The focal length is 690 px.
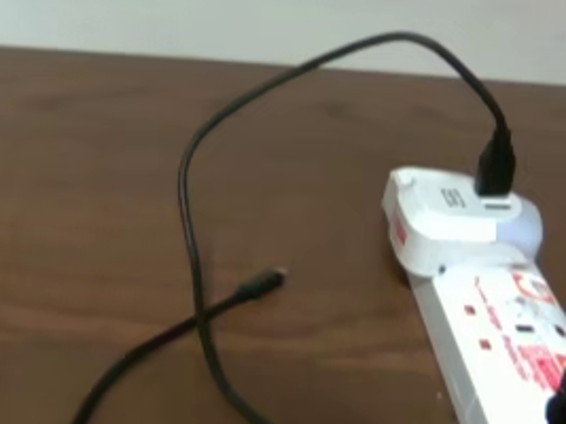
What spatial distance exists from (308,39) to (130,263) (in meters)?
0.310

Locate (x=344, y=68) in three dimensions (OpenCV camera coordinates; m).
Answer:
(0.053, -0.129, 0.631)

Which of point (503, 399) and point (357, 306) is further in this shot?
point (357, 306)

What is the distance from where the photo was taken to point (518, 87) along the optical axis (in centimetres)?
64.7

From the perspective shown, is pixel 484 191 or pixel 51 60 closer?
pixel 484 191

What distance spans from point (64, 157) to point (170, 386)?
21.0 cm

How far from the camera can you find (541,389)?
32.2cm

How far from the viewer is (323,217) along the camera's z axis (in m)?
0.441

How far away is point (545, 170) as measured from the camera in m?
0.530

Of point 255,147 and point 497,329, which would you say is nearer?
point 497,329

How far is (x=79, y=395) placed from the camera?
301 mm

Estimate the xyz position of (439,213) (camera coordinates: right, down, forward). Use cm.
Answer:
(8.0, 0.0, 37.5)

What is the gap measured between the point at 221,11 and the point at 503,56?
0.828ft

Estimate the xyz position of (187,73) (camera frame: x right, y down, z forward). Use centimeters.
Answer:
(-8.4, -12.1, 59.0)

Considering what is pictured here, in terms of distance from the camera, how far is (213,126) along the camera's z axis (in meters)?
0.509

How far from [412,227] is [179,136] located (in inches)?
7.88

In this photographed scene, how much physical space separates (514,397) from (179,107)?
329mm

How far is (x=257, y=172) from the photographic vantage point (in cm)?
47.3

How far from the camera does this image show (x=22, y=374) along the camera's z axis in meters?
0.304

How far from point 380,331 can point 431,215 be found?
6.6 cm

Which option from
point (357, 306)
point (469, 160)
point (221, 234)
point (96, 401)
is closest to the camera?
point (96, 401)

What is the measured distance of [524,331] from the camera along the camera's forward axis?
0.350 m

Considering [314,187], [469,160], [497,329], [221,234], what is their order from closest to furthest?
[497,329] < [221,234] < [314,187] < [469,160]
